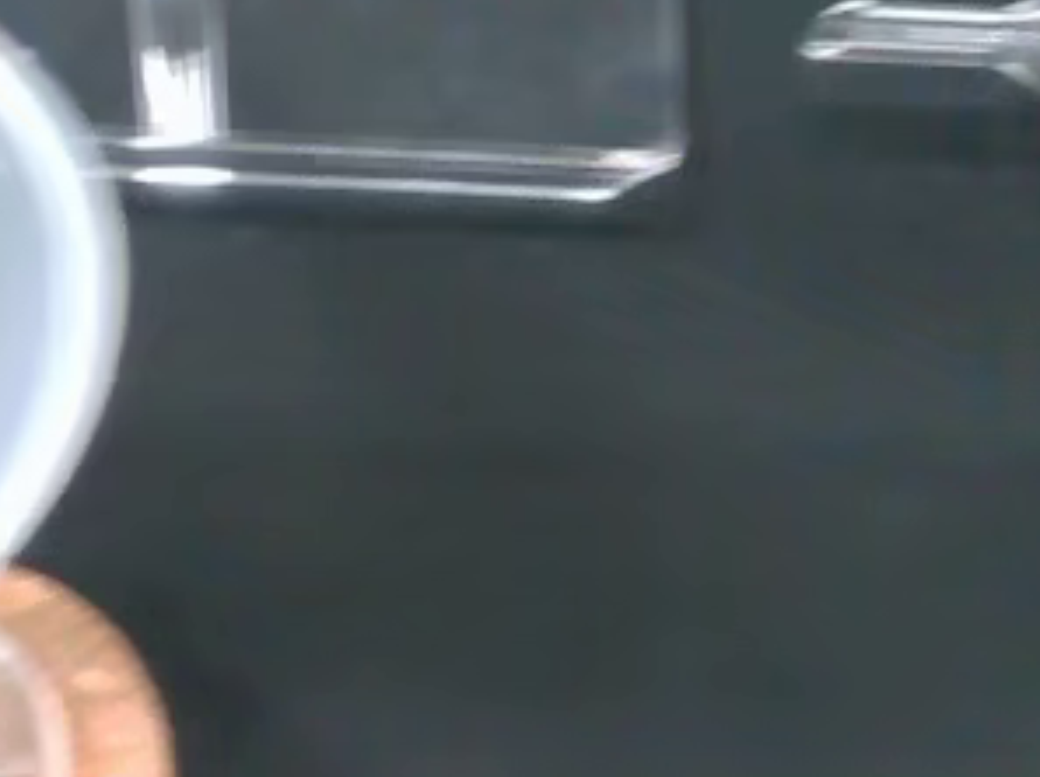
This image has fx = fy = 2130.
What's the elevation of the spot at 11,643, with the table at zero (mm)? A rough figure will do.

26

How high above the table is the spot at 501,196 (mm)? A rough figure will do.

0

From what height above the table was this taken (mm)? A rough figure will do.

320

